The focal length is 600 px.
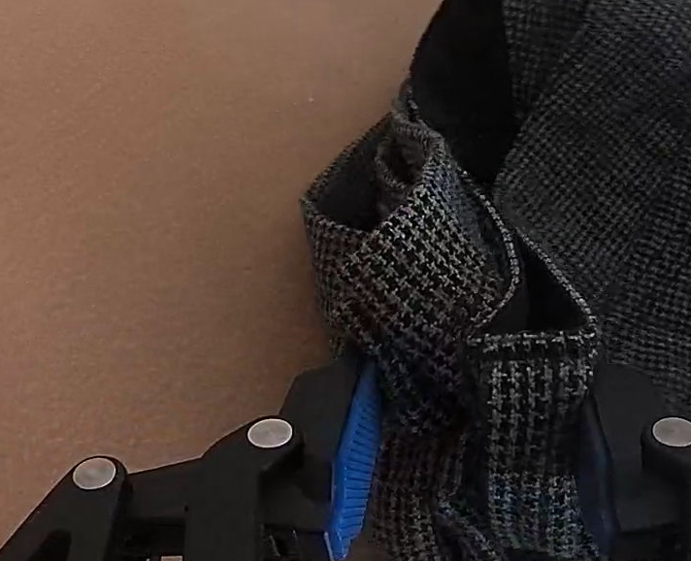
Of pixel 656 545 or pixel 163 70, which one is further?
pixel 163 70

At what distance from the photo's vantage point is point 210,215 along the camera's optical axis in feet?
0.552

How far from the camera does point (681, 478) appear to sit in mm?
67

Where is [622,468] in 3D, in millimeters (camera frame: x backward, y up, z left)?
(-74, -28, -36)

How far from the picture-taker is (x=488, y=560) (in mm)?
121

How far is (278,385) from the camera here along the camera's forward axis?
0.156m

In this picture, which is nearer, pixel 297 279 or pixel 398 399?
pixel 398 399

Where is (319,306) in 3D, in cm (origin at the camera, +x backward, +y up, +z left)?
(-17.2, -0.7, 0.7)

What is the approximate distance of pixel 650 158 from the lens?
0.145m

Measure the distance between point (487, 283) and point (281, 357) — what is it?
0.246 feet

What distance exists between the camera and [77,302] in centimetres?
13.9

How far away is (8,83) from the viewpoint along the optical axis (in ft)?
0.494

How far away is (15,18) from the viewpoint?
0.158 m

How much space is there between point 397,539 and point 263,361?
0.058 meters

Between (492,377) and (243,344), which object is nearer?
(492,377)

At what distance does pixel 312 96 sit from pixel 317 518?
0.165m

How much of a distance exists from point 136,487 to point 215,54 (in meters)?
0.156

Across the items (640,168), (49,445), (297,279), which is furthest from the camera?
(297,279)

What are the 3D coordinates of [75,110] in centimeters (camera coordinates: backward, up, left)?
(-15.9, 4.5, 8.2)

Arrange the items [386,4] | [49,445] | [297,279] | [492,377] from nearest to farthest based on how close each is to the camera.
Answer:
[492,377] → [49,445] → [297,279] → [386,4]

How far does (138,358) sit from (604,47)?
0.152 metres

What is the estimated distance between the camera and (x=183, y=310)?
15.3 centimetres

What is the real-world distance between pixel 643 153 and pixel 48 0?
0.195 meters
